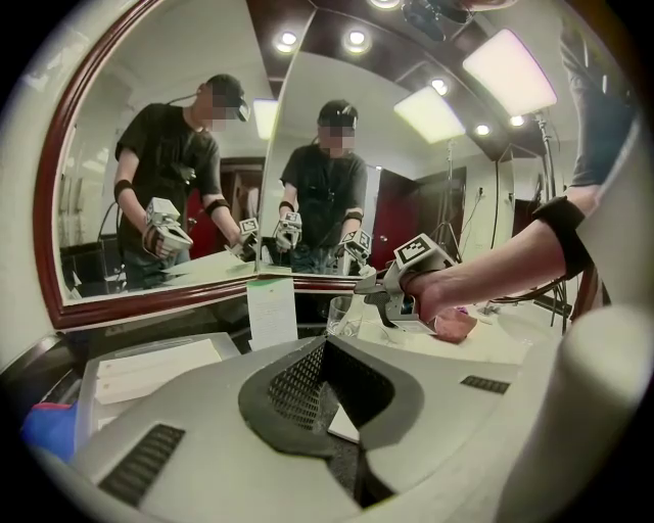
Prompt: The surface at (x=370, y=154) and the surface at (x=407, y=149): distance?
Response: ~47.1 centimetres.

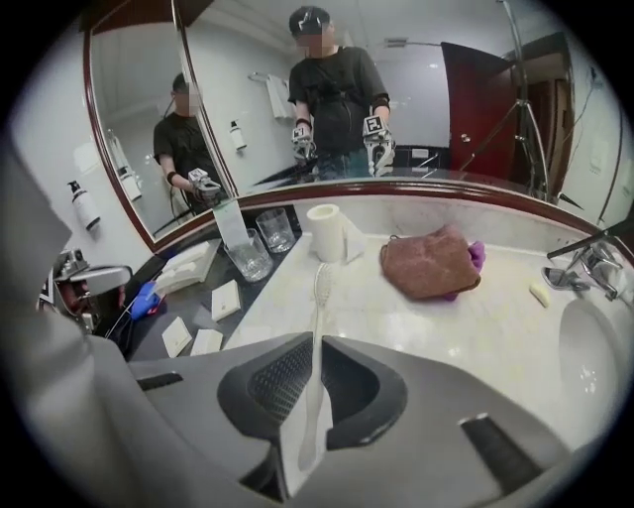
Prompt: The surface at (x=327, y=187) and the white cup seen at (x=324, y=231): distance?
Response: ~11.9 centimetres.

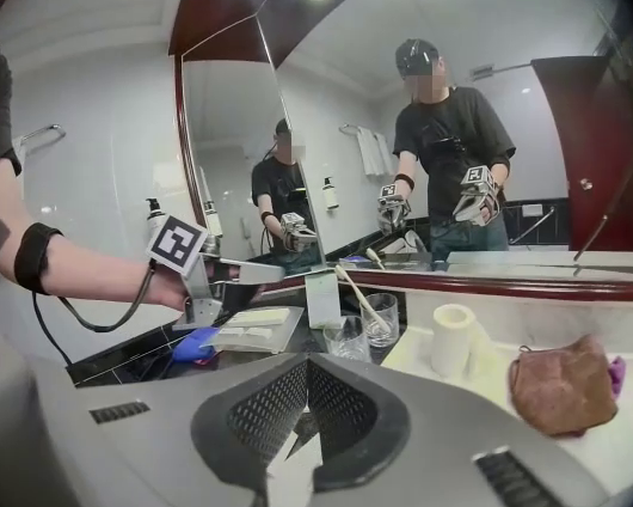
Prompt: The toothbrush seen at (x=369, y=309) and the surface at (x=210, y=179): distance?
Response: ~185.1 centimetres.

